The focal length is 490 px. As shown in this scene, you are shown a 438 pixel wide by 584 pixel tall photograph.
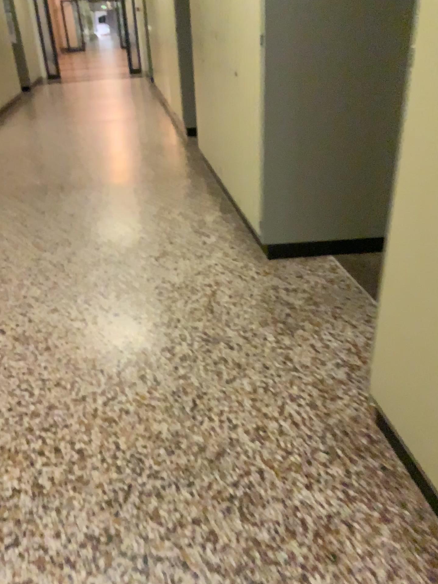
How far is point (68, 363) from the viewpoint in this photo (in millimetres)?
2118

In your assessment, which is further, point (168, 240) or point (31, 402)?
point (168, 240)

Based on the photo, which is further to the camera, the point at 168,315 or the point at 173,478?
the point at 168,315

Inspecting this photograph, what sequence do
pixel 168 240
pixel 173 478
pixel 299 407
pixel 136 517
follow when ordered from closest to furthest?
1. pixel 136 517
2. pixel 173 478
3. pixel 299 407
4. pixel 168 240

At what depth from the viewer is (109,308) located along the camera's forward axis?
2.50 metres

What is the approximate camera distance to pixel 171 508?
147cm

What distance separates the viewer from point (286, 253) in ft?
9.43

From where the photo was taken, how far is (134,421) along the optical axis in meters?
1.79

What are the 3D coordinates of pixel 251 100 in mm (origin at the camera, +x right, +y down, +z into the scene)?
(172, -1014, 2593)

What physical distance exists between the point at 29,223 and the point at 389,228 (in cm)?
299

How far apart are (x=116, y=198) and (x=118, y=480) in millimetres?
2871

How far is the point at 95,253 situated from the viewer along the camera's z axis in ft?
10.2

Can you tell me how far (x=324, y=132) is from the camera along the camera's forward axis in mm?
2526

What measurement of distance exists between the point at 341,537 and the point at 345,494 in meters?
0.14

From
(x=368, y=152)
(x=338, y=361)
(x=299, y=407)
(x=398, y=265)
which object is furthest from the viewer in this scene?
(x=368, y=152)

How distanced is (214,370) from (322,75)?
1523 mm

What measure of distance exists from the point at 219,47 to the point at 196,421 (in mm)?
2612

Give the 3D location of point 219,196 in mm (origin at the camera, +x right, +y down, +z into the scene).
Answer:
(4, -758, 3902)

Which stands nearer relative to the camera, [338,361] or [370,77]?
[338,361]

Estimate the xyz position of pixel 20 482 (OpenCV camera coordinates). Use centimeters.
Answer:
(-64, 61, 159)

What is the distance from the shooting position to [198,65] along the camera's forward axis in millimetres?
4189

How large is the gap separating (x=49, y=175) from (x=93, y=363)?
316cm

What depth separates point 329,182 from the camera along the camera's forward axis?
2.66 metres
